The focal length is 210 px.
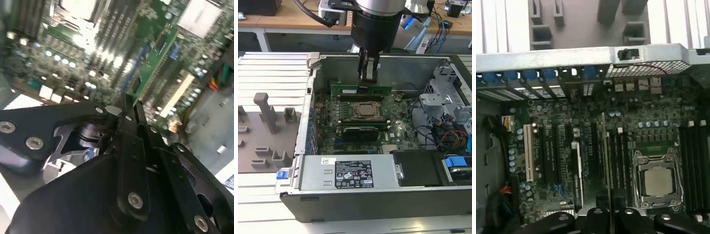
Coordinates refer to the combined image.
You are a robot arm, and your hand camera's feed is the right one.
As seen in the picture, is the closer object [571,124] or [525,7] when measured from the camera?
[571,124]

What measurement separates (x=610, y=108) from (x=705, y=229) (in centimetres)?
25.2

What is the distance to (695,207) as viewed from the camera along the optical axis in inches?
13.13

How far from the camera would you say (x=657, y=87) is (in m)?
0.316

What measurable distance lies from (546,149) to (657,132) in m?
0.181

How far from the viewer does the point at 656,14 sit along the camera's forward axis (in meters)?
0.372

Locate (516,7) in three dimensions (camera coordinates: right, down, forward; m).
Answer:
(-0.132, -0.190, 0.361)

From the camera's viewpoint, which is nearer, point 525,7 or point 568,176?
point 568,176

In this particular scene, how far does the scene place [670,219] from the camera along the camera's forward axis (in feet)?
0.357

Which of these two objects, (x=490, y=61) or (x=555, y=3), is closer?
(x=490, y=61)

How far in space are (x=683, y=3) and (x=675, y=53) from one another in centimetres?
25.0

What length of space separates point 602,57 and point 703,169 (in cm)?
26.8

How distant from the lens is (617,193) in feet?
0.491

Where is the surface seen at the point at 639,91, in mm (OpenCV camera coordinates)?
(73, -40, 329)

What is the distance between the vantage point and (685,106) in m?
0.340

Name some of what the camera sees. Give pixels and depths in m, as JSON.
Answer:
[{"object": "processor socket", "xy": [657, 180], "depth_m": 0.329}]

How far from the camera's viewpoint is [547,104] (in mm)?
336

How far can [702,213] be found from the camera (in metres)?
0.324
